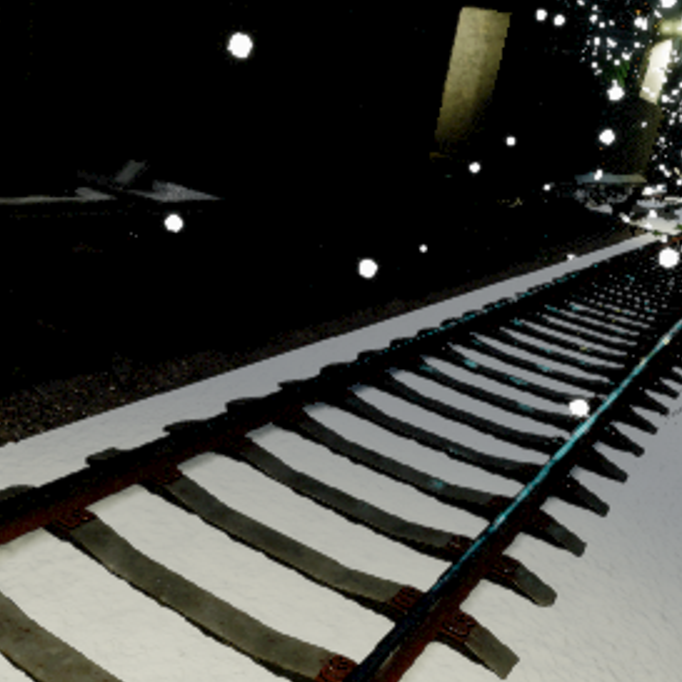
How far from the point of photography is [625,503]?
645cm

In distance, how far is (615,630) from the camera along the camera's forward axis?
4.79 m

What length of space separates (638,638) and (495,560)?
3.02ft

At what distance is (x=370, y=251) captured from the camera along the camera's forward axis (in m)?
14.5

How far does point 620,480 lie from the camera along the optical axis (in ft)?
22.1

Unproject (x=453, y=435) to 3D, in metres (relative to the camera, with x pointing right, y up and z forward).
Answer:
(1.00, -0.83, 7.09)

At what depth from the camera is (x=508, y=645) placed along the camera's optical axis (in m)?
4.39

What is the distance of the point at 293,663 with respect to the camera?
12.7 feet

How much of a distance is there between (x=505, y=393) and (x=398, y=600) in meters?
4.39

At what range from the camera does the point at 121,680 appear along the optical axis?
3620 mm

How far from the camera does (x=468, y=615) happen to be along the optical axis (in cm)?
439

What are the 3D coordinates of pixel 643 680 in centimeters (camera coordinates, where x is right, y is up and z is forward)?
(168, -187, 448)

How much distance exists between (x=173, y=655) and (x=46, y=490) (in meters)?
1.25

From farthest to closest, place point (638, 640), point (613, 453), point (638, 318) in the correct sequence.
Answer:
point (638, 318) → point (613, 453) → point (638, 640)

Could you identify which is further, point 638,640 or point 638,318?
point 638,318

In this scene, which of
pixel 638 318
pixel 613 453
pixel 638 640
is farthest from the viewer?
pixel 638 318

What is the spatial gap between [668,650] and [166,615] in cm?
294

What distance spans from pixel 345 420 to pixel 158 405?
5.22ft

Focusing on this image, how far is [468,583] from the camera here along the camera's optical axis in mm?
4684

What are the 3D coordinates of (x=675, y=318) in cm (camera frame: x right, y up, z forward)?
(567, 40, 1348)

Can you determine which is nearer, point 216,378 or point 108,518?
point 108,518

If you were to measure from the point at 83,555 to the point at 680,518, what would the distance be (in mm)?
4681

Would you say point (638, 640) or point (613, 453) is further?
point (613, 453)
